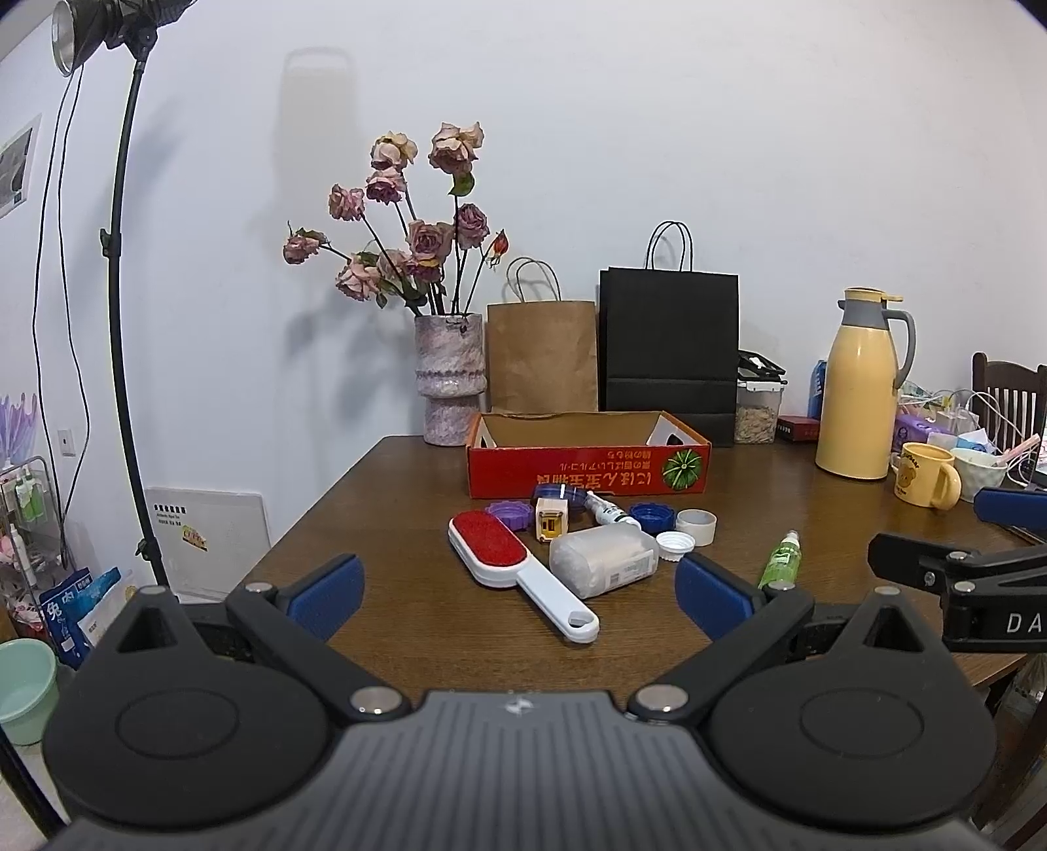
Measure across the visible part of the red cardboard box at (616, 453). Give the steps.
Real size ~ 32.2 cm
Edge pixels: (467, 456), (710, 452)
Size in the image = sqrt((710 - 467)**2 + (456 - 452)**2) = 243 px
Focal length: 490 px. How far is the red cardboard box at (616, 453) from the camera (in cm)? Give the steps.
Distance from the camera = focal length * real size / size in the image = 490 * 32.2 / 243 = 64.9 cm
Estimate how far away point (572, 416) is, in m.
0.834
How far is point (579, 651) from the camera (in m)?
0.335
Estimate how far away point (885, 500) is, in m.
0.573
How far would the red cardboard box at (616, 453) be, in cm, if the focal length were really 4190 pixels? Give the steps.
Distance from the camera = focal length * real size / size in the image = 4190 * 32.2 / 243 = 555.2 cm
